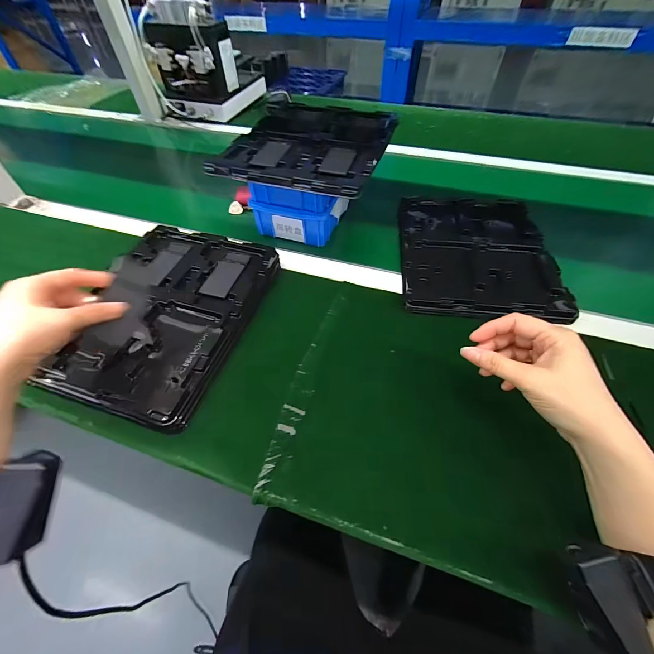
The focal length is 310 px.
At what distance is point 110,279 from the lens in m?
0.329

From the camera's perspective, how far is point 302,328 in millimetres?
411

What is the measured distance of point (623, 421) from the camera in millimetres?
228

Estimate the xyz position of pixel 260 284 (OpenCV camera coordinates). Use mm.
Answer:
(-91, -58, 426)

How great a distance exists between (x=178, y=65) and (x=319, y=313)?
2.856 feet

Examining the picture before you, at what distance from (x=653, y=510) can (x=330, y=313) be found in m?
0.338

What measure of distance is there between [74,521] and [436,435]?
2.786 feet

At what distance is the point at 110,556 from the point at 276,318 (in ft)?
2.533

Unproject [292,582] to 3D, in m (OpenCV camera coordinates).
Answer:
(-0.051, 0.381, 0.465)

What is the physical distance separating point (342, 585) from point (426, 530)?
0.269 meters

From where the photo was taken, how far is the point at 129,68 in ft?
2.658

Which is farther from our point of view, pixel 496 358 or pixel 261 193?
pixel 261 193

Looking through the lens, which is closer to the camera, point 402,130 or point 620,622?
point 620,622

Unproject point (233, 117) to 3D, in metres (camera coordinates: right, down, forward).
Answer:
(-0.262, -0.586, 0.875)

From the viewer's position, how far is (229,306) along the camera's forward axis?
397mm

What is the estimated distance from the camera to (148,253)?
0.460 meters

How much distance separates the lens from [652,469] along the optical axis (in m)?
0.219

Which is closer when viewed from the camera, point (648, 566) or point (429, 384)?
point (648, 566)

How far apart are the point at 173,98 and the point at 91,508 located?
108.2 centimetres

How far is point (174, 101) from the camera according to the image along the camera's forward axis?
2.857 ft

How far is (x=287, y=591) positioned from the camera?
457mm

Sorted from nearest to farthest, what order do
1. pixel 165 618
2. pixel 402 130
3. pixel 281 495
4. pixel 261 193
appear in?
pixel 281 495 < pixel 261 193 < pixel 165 618 < pixel 402 130

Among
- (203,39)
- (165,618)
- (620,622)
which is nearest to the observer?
(620,622)
